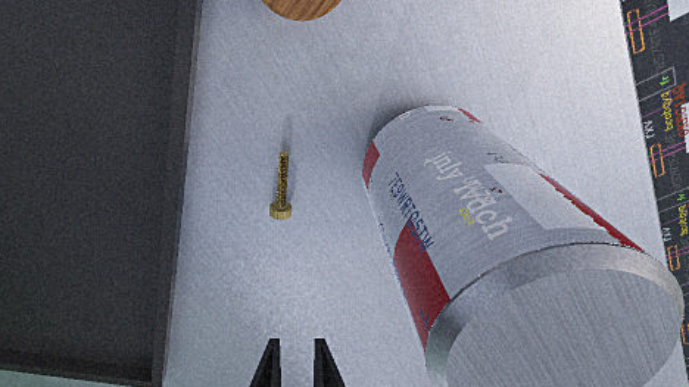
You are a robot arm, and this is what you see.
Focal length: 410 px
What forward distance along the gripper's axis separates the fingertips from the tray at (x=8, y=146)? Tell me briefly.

That'd be 11.3 centimeters.

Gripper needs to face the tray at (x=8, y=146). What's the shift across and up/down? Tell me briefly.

14.3 centimeters left and 1.6 centimeters up.

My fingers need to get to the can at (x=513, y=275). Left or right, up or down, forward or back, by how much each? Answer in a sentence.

5.0 centimeters right, 3.2 centimeters up and 0.2 centimeters back to get there.

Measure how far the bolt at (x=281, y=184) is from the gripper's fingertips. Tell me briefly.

10.9 centimeters in a straight line.

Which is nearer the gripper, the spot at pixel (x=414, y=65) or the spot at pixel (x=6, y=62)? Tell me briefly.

The spot at pixel (x=414, y=65) is closer.

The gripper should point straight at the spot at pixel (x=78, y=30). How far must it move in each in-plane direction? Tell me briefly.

The offset is 9.5 centimeters left and 7.0 centimeters up.

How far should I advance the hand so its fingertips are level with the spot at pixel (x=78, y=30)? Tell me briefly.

11.4 centimeters along the approach axis.

